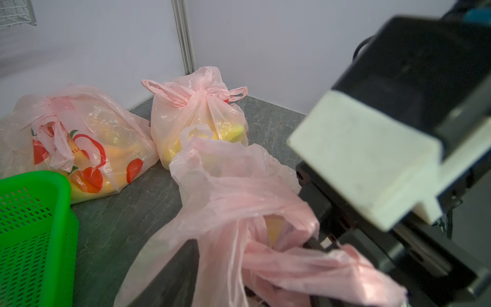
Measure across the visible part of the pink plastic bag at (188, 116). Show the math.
Real size: about 20.1 cm
Endpoints: (151, 125), (238, 106)
Size in the image = sqrt((238 - 151)^2 + (125 - 106)^2) = 89 px
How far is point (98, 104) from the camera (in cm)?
34.0
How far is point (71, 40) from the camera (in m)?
0.409
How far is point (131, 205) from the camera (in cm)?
35.2
